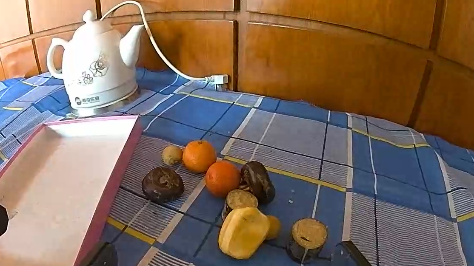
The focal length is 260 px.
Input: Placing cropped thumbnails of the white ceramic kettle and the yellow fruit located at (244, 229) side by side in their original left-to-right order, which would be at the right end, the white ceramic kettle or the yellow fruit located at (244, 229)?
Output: The yellow fruit.
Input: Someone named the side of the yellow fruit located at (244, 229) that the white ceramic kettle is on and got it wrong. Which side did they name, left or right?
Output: Right.
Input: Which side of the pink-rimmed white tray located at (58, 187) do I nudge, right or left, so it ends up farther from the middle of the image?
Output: Right.
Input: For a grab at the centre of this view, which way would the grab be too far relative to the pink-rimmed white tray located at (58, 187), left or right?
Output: Right.
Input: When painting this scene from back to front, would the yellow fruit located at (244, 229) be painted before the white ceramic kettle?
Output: No.
